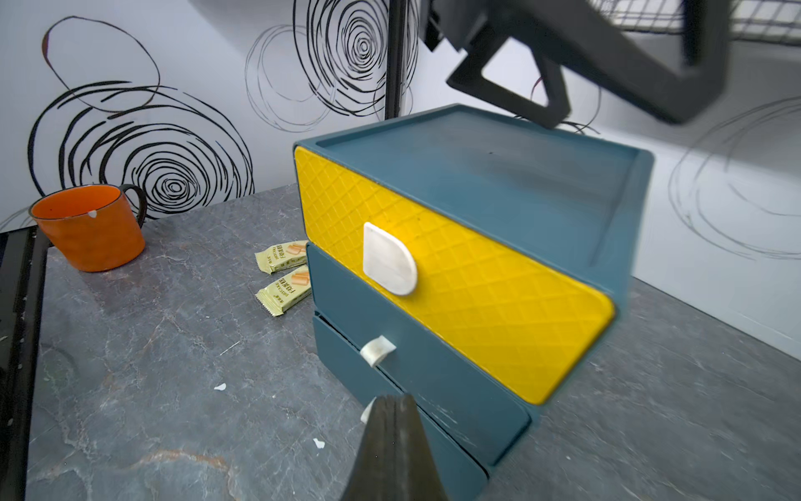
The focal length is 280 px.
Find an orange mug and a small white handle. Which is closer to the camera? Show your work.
Orange mug: at (84, 218), depth ≈ 34.5 cm
Small white handle: at (379, 347), depth ≈ 19.3 cm
Comparison: 19.3 < 34.5
Answer: small white handle
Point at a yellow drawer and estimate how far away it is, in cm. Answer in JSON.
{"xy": [513, 314], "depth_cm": 11.8}
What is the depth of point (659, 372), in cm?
33.4
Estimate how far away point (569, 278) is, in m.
0.10
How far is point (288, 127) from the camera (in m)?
0.64
